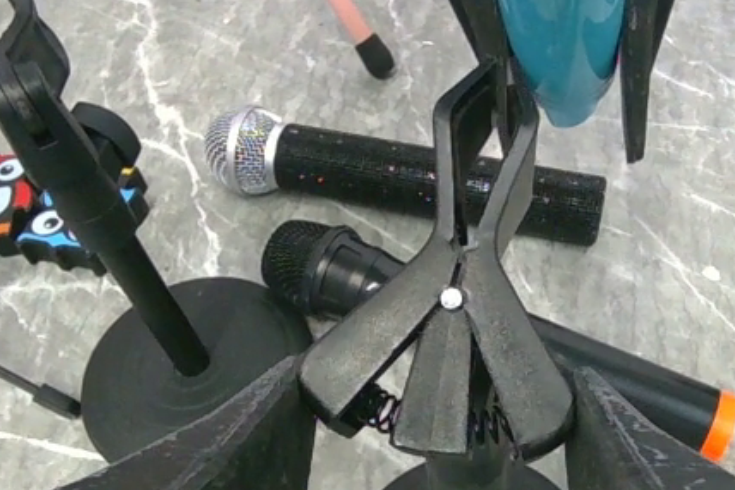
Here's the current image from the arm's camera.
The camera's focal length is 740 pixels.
- the silver-headed microphone at x=246, y=129 to the all-black microphone at x=327, y=270 dist: 11 centimetres
- width (the silver-headed microphone at x=246, y=129): 4 centimetres
- depth at the all-black microphone at x=327, y=270: 36 centimetres
